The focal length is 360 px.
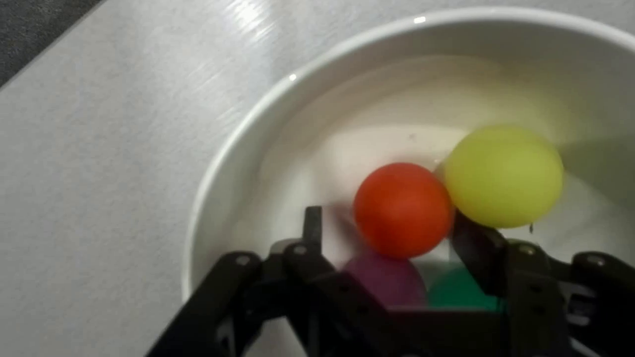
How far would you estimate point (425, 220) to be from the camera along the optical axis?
14.3 centimetres

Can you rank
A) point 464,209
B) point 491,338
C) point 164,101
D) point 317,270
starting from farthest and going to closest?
point 164,101
point 464,209
point 317,270
point 491,338

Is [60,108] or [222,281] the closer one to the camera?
[222,281]

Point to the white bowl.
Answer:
(238, 133)

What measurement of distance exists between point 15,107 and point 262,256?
15.8 centimetres

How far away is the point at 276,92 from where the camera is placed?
11.3 cm

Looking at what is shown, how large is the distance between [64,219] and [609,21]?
0.951ft

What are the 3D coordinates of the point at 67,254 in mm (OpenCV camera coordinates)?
(-148, 44, 214)

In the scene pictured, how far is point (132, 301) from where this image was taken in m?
0.215

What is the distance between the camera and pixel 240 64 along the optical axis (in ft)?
0.583

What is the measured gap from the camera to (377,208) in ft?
0.483

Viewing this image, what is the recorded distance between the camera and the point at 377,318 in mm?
84

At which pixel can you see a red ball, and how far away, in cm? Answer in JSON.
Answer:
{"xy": [401, 208], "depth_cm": 14.3}

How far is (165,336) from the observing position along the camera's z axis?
0.281 ft

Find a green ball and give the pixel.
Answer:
[461,289]

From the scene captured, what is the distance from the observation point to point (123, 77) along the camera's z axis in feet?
0.612

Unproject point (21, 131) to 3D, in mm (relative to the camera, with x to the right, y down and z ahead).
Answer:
(-164, -27, 200)

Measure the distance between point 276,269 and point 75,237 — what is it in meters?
0.156

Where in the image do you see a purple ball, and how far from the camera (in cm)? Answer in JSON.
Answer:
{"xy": [387, 280], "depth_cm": 15.0}

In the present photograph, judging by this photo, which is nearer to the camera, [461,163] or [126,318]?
[461,163]

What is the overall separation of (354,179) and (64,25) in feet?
0.544

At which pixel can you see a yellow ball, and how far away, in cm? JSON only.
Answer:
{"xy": [503, 173], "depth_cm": 13.5}
